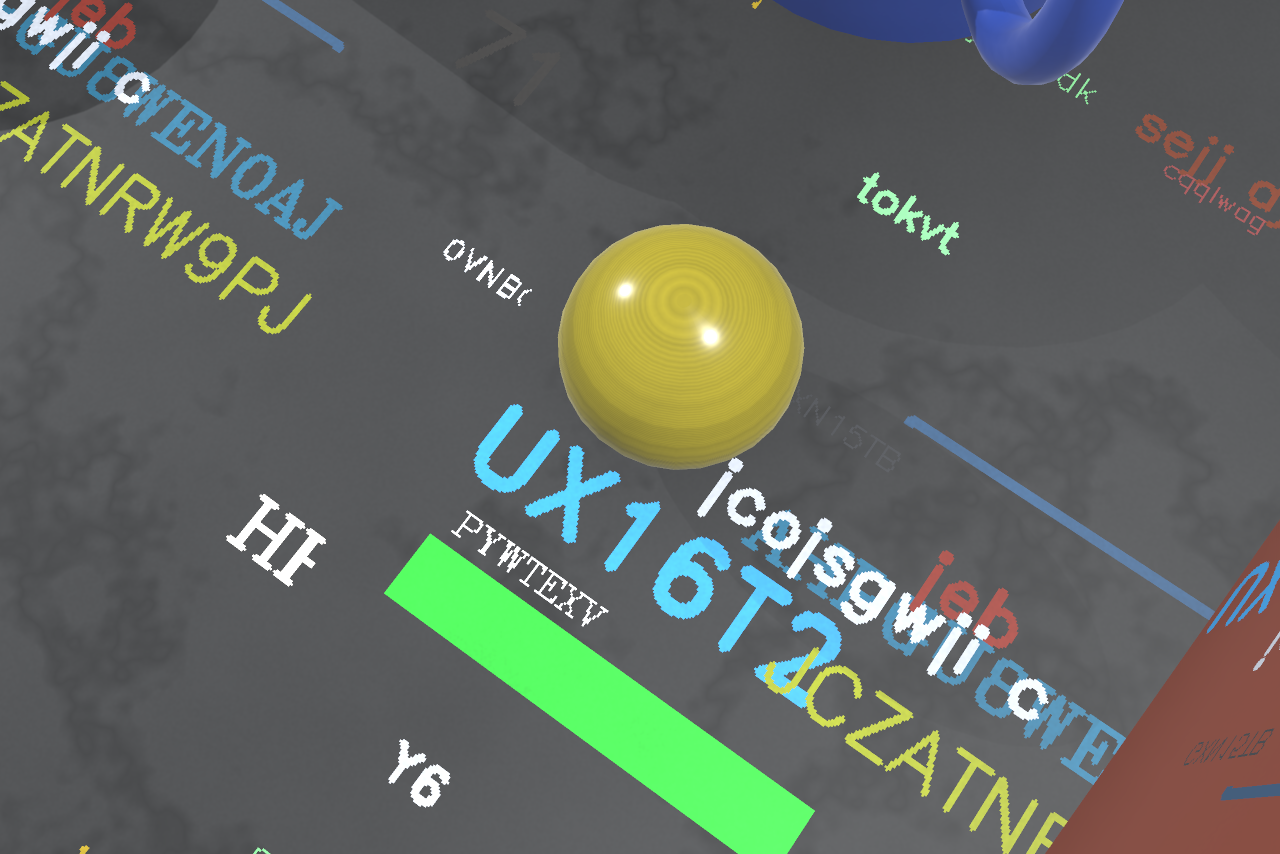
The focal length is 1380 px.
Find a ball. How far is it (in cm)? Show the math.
Position in the image: (680, 346)
Opposite edges: (558, 347), (803, 347)
Span in pixels = 803 - 558 = 245 px
True span ≈ 3.8 cm
Distance from the camera = focal length * true span / span in pixels = 1380 * 3.8 / 245 = 21.4 cm
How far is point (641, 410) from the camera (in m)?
0.21
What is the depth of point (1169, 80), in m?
0.26
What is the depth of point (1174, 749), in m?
0.20
